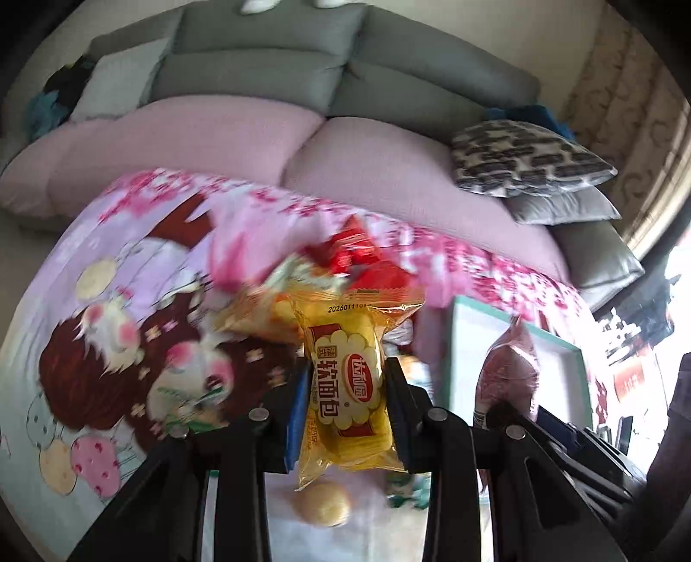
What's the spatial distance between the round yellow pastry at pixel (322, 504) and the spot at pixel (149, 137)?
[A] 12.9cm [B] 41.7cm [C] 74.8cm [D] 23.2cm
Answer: [C]
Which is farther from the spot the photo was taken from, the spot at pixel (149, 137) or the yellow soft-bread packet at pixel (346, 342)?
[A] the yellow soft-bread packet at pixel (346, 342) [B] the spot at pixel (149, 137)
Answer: [B]
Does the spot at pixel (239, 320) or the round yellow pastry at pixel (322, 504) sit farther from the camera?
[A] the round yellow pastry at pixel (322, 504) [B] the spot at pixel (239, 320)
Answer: [B]
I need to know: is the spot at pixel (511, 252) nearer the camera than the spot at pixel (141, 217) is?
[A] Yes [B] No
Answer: [B]
